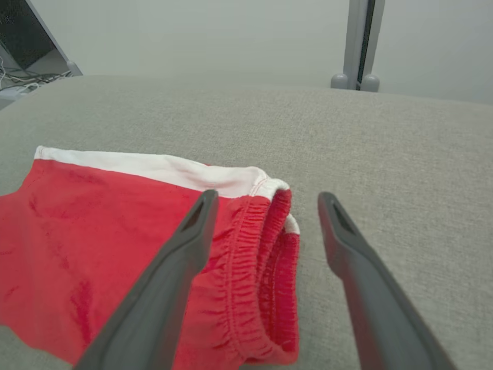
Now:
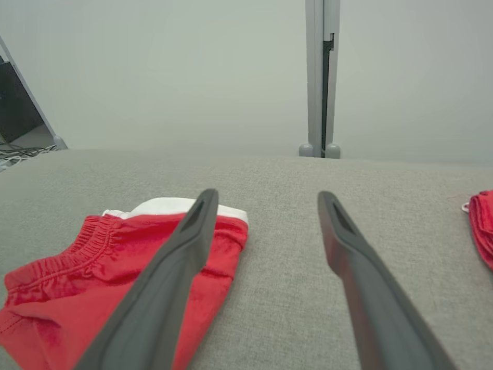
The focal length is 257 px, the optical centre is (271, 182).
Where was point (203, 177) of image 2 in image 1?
[227, 110]
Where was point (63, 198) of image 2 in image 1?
[80, 130]
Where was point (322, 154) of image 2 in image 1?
[357, 86]
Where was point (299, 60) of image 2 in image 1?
out of view
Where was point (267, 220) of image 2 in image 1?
[301, 164]
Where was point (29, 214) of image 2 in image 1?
[47, 147]
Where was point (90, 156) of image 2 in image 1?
[104, 83]
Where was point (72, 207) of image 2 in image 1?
[90, 140]
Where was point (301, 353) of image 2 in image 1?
[340, 312]
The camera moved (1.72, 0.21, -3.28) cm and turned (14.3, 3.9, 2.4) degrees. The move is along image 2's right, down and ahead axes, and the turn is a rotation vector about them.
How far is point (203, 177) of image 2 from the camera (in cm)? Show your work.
In image 1: (227, 110)
Lens distortion: small
Without the rotation = (227, 110) rotated by (-14.3, -3.9, -2.4) degrees = (209, 178)
Shift in x = 209 - 203 = 6 px, too small to triangulate
Depth ≈ 37.0 cm
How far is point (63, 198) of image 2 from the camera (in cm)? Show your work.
In image 1: (80, 130)
Lens distortion: small
Without the rotation = (80, 130) rotated by (-14.3, -3.9, -2.4) degrees = (54, 202)
Shift in x = 54 - 63 = -9 px, too small to triangulate
Depth ≈ 35.6 cm
